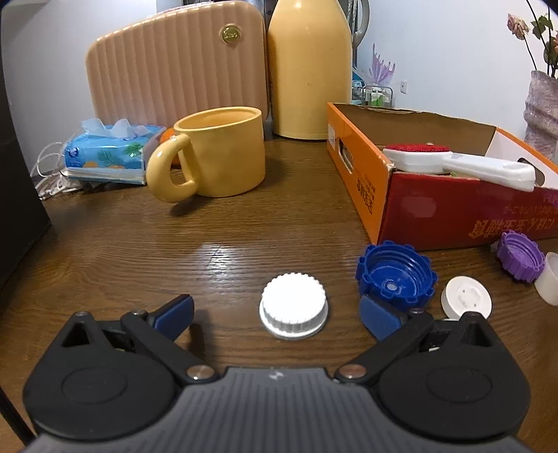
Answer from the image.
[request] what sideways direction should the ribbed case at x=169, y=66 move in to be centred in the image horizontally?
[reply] right
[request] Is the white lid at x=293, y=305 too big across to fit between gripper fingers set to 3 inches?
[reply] nope
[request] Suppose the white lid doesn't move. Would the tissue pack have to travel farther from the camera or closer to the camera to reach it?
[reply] closer
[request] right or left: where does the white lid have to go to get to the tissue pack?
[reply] left
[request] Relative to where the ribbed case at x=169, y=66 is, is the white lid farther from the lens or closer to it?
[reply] closer
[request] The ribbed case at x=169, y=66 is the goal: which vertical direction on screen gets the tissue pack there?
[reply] up
